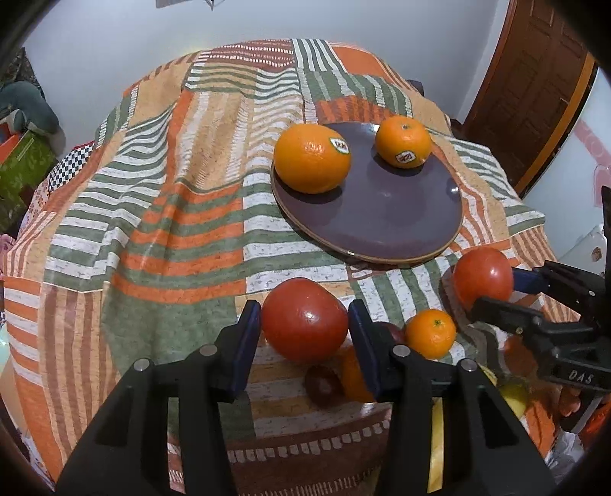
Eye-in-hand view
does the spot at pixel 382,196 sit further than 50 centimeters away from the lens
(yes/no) No.
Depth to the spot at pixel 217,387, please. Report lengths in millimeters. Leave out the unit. 63
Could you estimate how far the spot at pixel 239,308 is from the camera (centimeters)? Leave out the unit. 14.9
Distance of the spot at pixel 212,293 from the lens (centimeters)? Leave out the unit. 15.7
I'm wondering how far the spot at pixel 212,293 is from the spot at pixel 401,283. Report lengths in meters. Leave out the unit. 0.139
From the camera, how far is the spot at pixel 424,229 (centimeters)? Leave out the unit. 19.2
